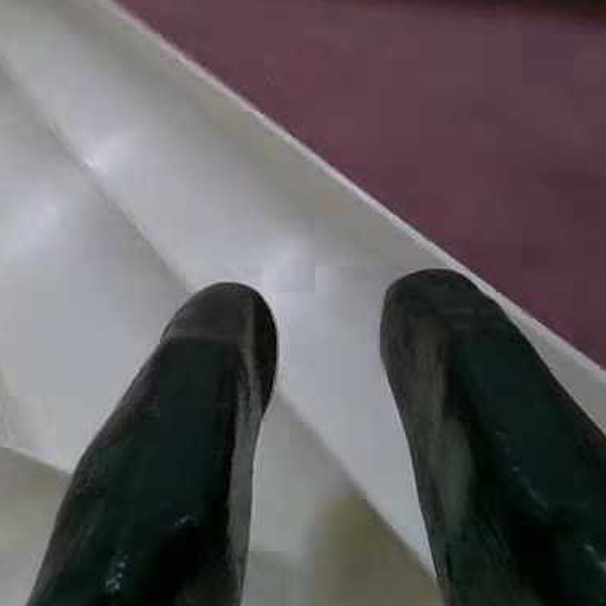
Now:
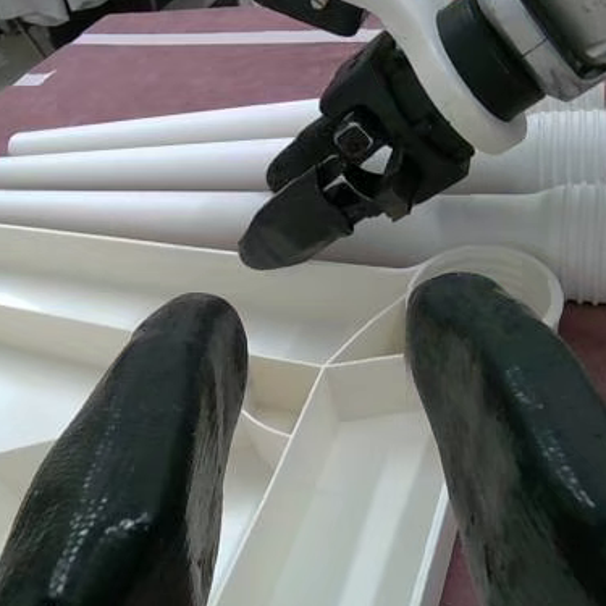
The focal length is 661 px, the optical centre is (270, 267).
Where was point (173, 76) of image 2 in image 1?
out of view
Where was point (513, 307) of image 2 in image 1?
on the gripper
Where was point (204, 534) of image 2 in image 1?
on the gripper
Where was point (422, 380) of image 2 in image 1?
on the gripper
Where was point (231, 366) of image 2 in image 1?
on the gripper
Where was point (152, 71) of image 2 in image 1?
out of view
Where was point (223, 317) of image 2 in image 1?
on the gripper
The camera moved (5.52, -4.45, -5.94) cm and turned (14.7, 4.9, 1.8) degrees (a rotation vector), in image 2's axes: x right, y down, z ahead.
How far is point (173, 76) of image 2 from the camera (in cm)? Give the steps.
Same point in image 1: out of view, so can't triangulate
Estimated depth ≈ 58.3 cm
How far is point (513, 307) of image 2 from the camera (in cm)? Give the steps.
Same point in image 1: it moves with the camera, so can't triangulate
Estimated depth ≈ 8.2 cm
